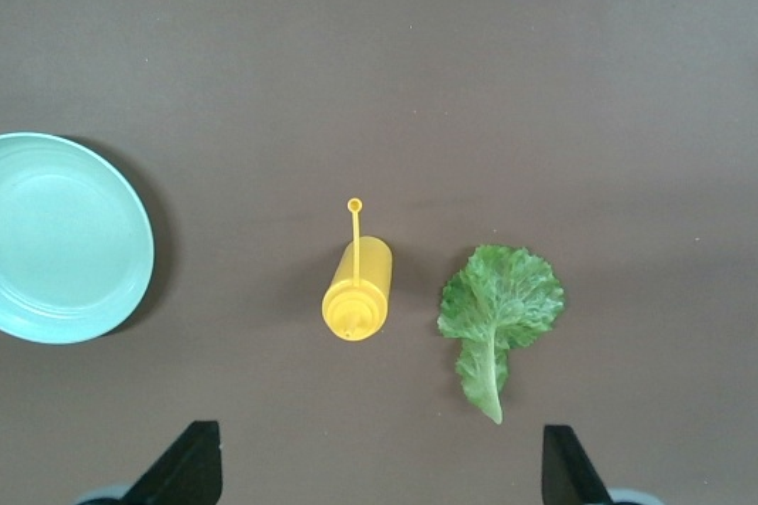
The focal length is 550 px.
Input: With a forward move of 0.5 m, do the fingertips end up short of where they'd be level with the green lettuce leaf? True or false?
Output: False
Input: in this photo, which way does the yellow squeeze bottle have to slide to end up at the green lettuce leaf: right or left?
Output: right
